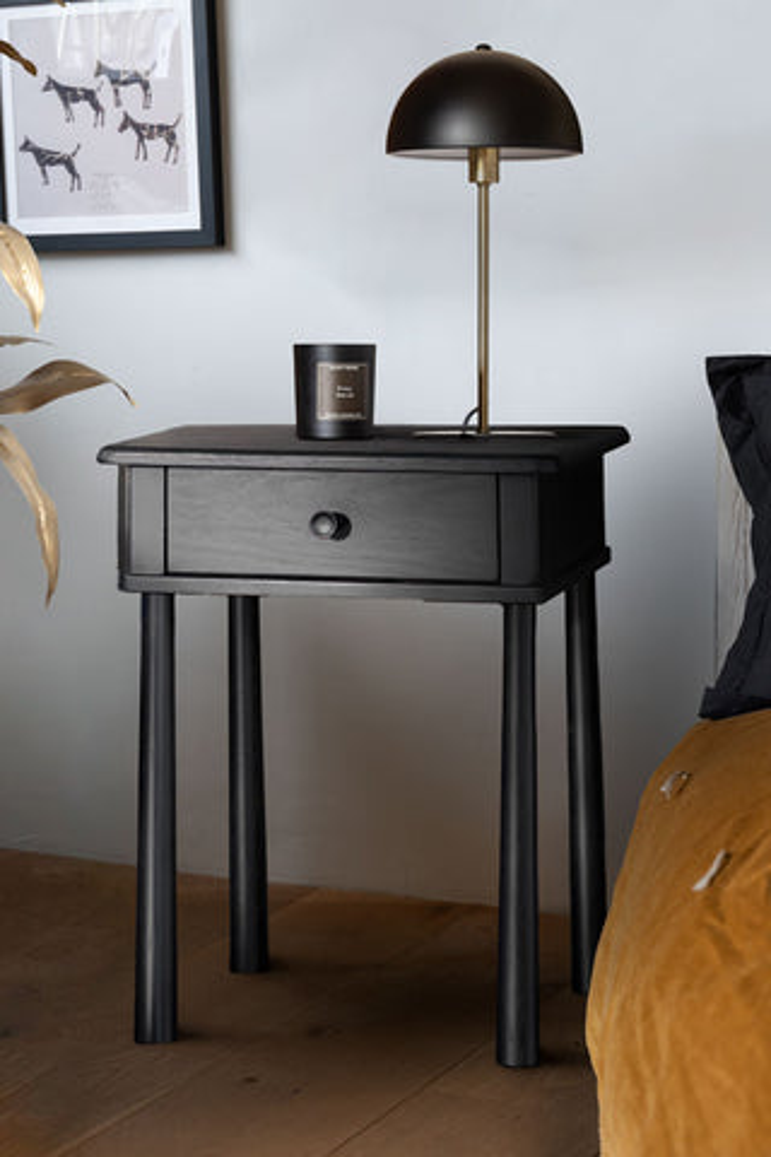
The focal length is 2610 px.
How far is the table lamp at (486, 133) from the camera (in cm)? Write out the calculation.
Endpoints: (576, 114), (476, 417)
Physical size ~ 30.0 cm
Size in the image = sqrt((576 - 476)**2 + (417 - 114)**2) = 319 px
Distance from the camera = focal length * physical size / size in the image = 2610 * 30.0 / 319 = 245.5 cm
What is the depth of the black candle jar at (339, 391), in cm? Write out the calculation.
Endpoints: (334, 343), (334, 440)
Physical size ~ 9.3 cm
Size in the image = 440 - 343 = 97 px
Distance from the camera = focal length * physical size / size in the image = 2610 * 9.3 / 97 = 250.2 cm
